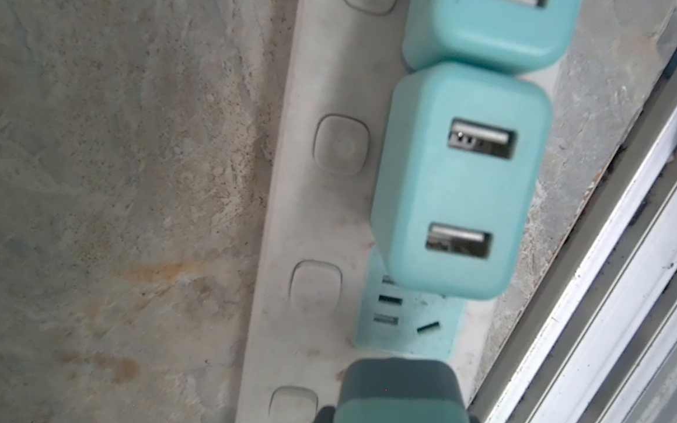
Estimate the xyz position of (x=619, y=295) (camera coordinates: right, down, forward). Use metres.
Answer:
(0.119, 0.033, 0.151)

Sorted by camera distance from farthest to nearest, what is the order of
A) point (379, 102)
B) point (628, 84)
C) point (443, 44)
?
point (628, 84) → point (379, 102) → point (443, 44)

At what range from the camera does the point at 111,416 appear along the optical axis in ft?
0.573

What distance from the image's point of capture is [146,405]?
17.3 centimetres

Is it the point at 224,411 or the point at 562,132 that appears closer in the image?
the point at 562,132

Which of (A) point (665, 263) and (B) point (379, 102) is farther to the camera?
(A) point (665, 263)

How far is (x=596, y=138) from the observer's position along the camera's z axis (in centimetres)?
13.9

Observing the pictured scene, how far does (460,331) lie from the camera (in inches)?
4.96

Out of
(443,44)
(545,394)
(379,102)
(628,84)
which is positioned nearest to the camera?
(443,44)

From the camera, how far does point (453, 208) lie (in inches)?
2.76

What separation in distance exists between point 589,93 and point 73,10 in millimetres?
180

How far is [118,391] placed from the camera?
0.563ft

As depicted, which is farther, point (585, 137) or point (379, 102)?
point (585, 137)

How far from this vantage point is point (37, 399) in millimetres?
174

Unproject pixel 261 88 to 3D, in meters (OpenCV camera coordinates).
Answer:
(-0.026, -0.040, 0.141)

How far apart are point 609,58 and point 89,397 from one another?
23.6cm

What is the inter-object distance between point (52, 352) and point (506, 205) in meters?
0.179

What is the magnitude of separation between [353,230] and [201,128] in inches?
2.64

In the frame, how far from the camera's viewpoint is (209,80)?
5.56 inches

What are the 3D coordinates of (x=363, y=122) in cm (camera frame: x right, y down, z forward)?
(0.8, -2.3, 11.1)

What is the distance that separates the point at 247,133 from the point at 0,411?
5.70 inches

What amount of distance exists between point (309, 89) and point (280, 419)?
100mm

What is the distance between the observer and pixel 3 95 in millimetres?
146
